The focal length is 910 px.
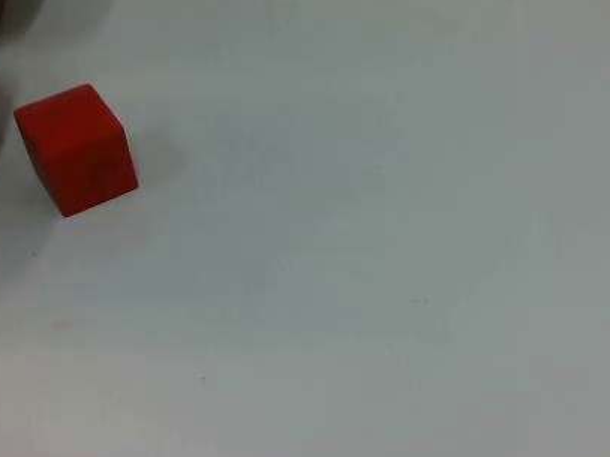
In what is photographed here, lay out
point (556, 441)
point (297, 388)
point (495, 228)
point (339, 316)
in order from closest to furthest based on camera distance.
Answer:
1. point (556, 441)
2. point (297, 388)
3. point (339, 316)
4. point (495, 228)

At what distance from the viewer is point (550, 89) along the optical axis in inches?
24.18

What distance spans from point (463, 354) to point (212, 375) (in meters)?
0.13

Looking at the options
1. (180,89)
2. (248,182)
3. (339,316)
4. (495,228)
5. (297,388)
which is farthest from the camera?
(180,89)

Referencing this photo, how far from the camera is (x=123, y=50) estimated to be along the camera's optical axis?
0.67m

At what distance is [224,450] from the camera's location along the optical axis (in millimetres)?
439

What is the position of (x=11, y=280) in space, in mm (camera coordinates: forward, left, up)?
(522, 165, -30)

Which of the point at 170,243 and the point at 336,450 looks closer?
the point at 336,450

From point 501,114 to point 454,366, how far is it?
0.669 feet

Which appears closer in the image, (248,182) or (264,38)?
(248,182)

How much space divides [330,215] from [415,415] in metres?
0.15

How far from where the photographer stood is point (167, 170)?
57.8cm

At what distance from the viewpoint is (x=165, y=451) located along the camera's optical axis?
17.34 inches

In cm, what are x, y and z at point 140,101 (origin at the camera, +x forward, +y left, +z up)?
(62.6, 11.0, 8.5)

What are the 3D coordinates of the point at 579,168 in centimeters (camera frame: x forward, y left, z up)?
(56.1, -16.8, 3.7)

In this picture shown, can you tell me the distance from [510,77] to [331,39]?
0.13 m

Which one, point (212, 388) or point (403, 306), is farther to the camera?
point (403, 306)

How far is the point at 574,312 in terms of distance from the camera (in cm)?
48.5

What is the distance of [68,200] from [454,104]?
255 millimetres

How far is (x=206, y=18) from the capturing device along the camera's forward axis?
68.7 centimetres

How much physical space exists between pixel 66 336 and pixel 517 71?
0.35m

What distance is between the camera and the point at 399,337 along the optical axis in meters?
0.48

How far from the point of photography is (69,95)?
551 mm
